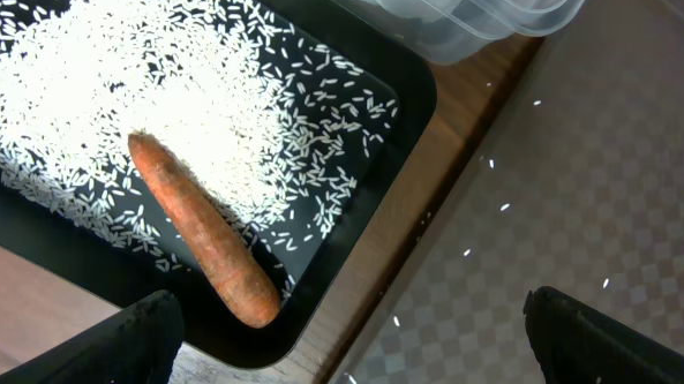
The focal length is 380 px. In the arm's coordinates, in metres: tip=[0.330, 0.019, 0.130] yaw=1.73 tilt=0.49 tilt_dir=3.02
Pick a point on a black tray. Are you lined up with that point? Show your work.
Black tray: pixel (19, 224)
Going straight down, the gripper lands at: (316, 234)
Offset right in the image ~ -0.159 m
Offset up in the image ~ 0.007 m
Image right, in the arm's axes = (cos(yaw), sin(yaw)) = (cos(1.73), sin(1.73)) = (-0.159, 0.987)
Image up, in the arm's axes = (-sin(yaw), cos(yaw)) = (-0.987, -0.159)
Move = offset right * image right + offset up * image up = -0.159 * (-0.159, 0.987) + 0.007 * (-0.987, -0.159) = (0.018, -0.158) m
Goal = tip + move = (0.330, 0.019) + (0.018, -0.158) = (0.348, -0.139) m
Distance to move = sqrt(0.018**2 + (-0.158)**2) = 0.159 m
Lined up (within 0.02 m)? 0.159 >= 0.02, so no
